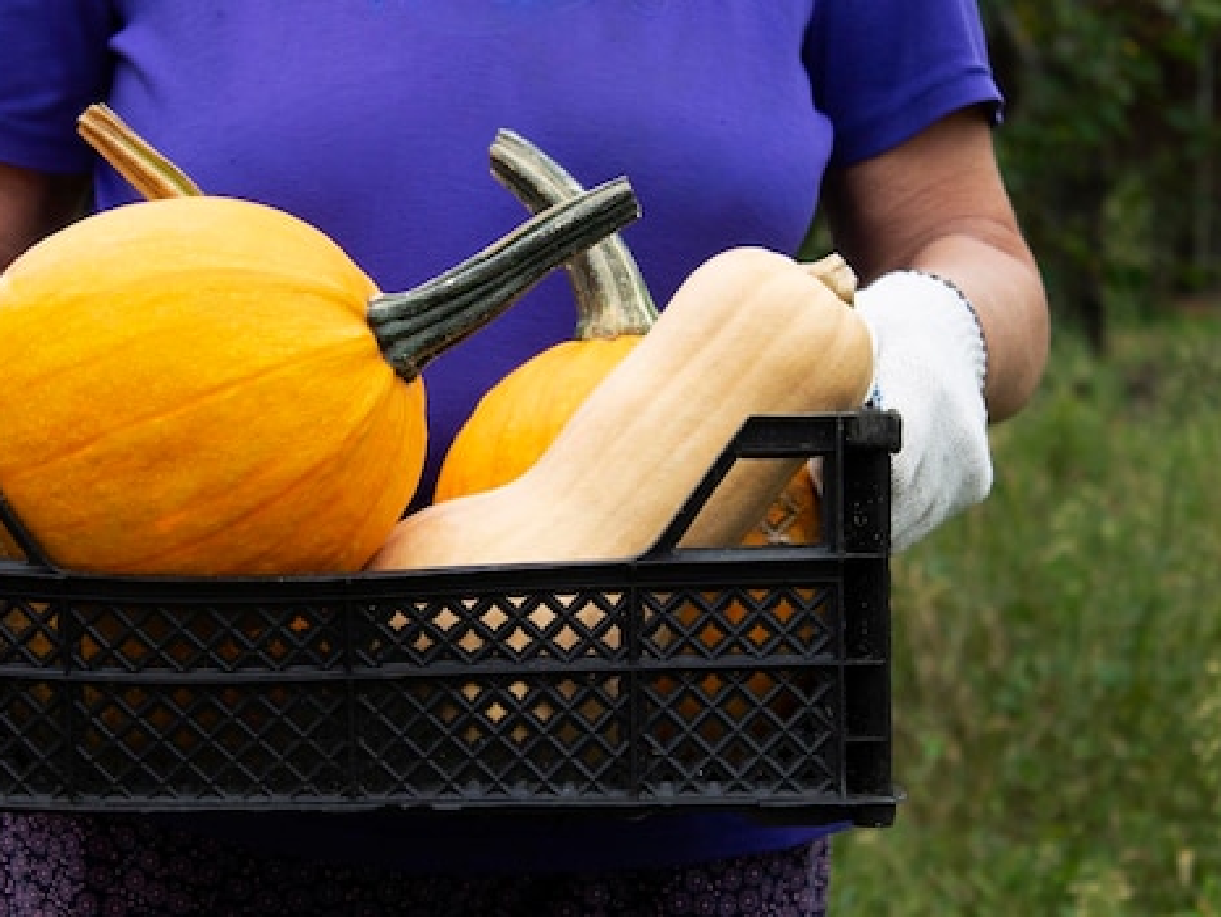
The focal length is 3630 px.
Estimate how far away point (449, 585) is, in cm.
158.8
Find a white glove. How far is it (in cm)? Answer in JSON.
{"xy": [928, 396], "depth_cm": 180.6}
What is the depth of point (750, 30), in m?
1.939
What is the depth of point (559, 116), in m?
1.894
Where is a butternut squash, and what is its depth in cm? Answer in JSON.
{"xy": [664, 425], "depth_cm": 170.0}
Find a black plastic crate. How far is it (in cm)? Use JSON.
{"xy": [352, 664], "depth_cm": 158.9}
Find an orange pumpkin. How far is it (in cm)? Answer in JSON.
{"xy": [221, 381], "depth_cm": 163.5}
